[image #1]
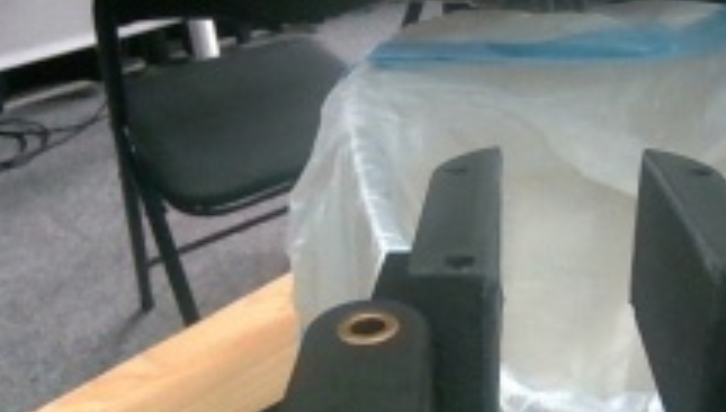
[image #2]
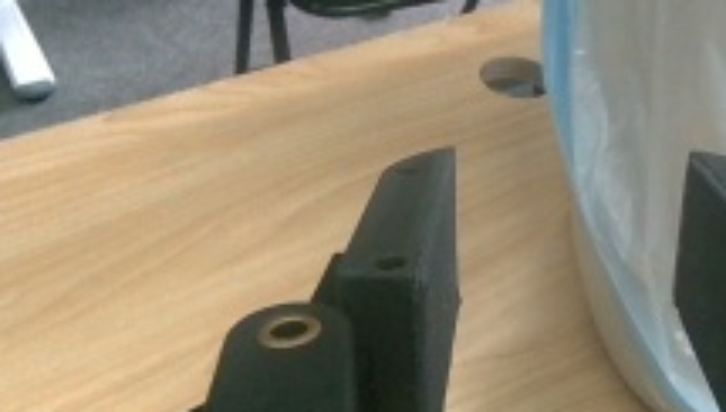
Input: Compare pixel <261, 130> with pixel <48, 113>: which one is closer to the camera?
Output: Going with pixel <261, 130>.
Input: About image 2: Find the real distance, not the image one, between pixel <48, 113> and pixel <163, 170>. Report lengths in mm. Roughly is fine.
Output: Close to 1160 millimetres.
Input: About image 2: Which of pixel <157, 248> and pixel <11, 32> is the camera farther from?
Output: Pixel <11, 32> sits farther back.
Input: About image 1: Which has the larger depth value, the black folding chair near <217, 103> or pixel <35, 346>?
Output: Probably pixel <35, 346>.
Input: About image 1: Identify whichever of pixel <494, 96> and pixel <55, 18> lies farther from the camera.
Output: Pixel <55, 18> is deeper.
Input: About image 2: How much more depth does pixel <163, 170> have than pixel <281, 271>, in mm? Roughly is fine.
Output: Depth difference is 53 millimetres.
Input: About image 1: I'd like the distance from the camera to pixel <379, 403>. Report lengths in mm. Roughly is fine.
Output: Pixel <379, 403> sits about 62 millimetres away.
